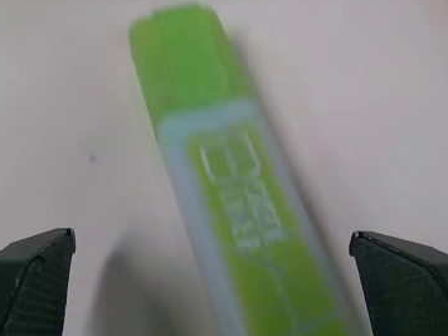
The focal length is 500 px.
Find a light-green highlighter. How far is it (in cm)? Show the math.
Pixel: (248, 230)
Opposite edges: (195, 255), (310, 216)
Size in pixels = sqrt((310 - 195)**2 + (255 - 216)**2) = 121 px
Actual size ~ 2.6 cm
Distance = focal length * actual size / size in pixels = 500 * 2.6 / 121 = 10.7 cm
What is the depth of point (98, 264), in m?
0.12
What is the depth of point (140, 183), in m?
0.12
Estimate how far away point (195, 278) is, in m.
0.11
